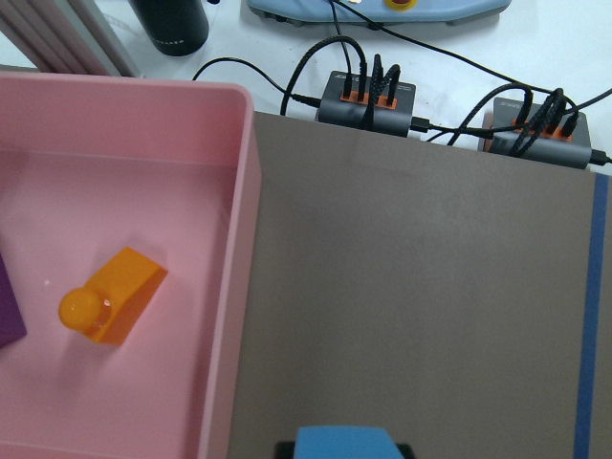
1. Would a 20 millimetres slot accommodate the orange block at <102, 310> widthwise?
No.
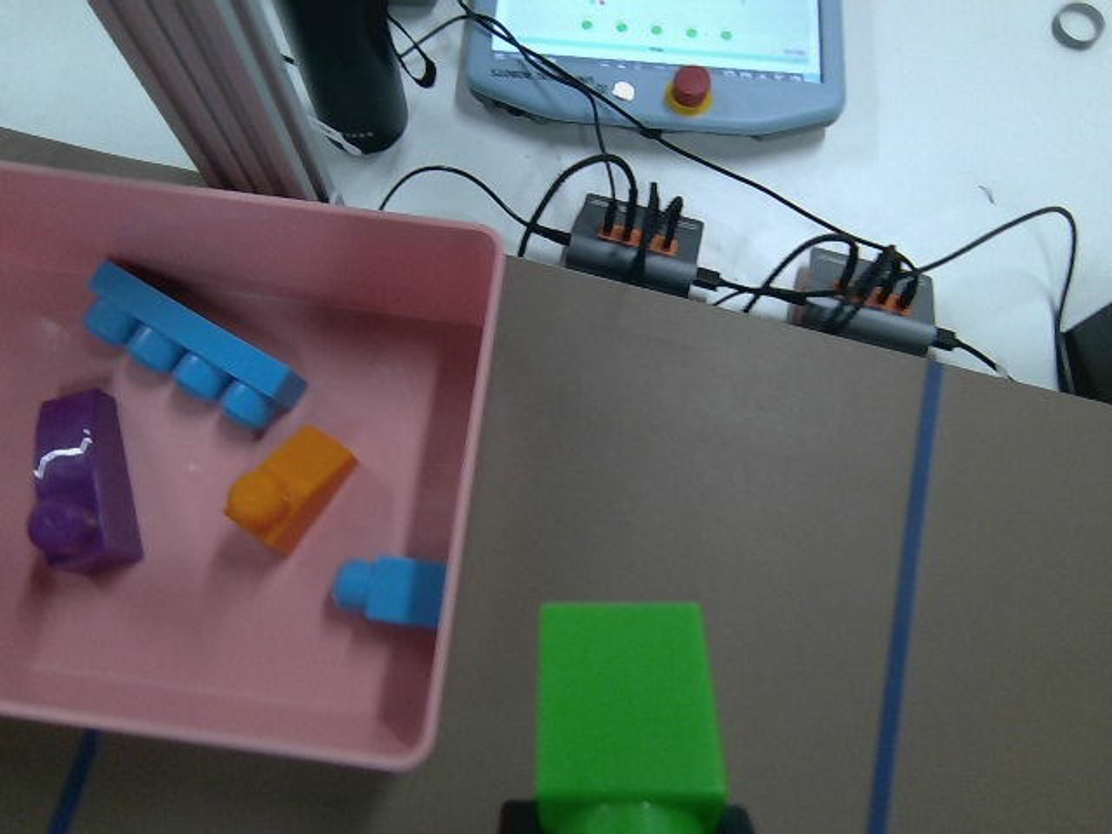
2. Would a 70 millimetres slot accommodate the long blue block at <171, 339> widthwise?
Yes.
